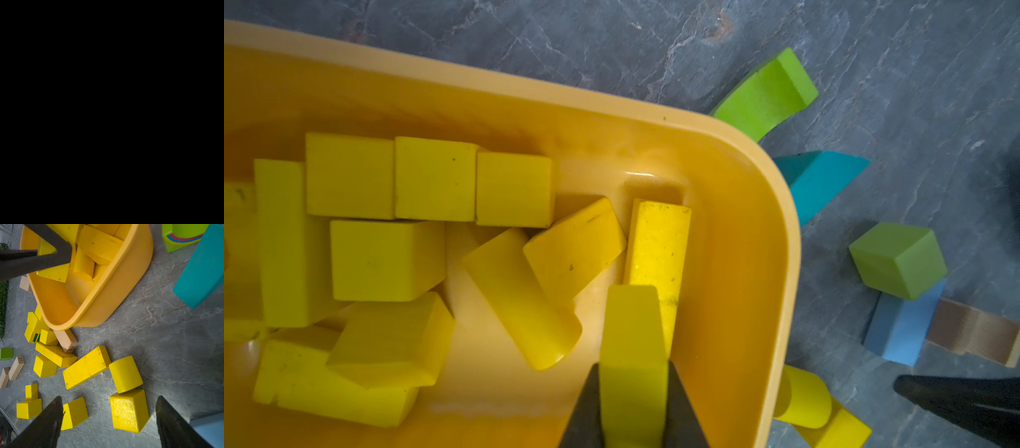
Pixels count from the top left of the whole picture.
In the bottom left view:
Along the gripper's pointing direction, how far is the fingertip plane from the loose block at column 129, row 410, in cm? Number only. 1.6
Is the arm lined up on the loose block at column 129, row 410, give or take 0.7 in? No.
